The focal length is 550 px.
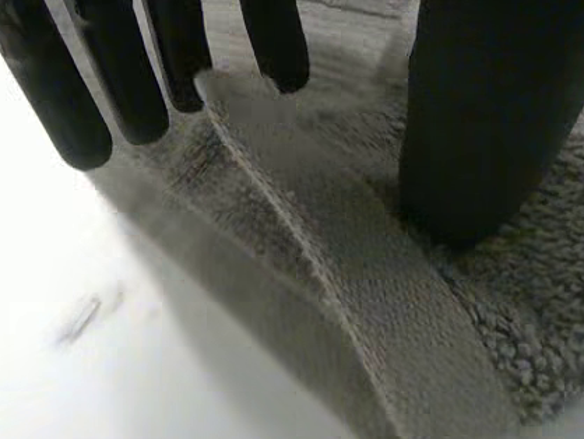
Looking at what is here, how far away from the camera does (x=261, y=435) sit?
0.438ft

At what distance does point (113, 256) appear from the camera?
7.41 inches

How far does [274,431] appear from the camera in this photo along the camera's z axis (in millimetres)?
133

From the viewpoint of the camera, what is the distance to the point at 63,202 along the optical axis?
0.221m

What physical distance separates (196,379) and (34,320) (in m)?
0.077

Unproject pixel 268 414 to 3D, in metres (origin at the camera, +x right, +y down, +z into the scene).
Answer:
(-0.006, 0.047, 0.136)

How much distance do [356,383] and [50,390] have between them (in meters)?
0.099

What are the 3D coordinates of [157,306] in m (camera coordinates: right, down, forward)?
(-0.041, 0.027, 0.166)

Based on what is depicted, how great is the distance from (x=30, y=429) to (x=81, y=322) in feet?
0.115

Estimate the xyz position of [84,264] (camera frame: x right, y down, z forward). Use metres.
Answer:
(-0.075, 0.016, 0.193)

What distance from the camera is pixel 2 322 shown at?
0.197 metres

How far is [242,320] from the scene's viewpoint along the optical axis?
0.150 meters

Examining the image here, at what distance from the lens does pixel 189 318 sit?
0.159 meters

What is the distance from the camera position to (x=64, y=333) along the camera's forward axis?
0.585 ft

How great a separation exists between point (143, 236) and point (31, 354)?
0.054 metres

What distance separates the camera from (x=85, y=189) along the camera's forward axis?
21.6 centimetres

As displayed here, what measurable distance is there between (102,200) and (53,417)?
3.11 inches
